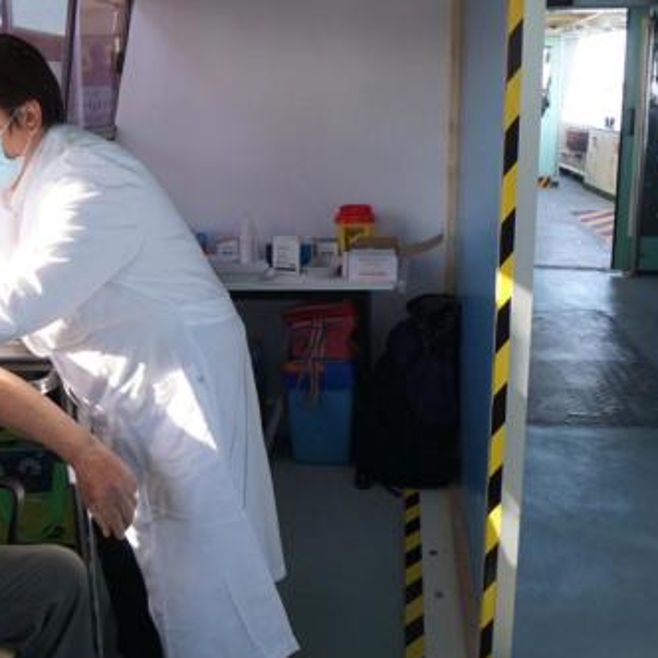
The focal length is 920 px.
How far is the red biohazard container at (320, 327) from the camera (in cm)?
434.0
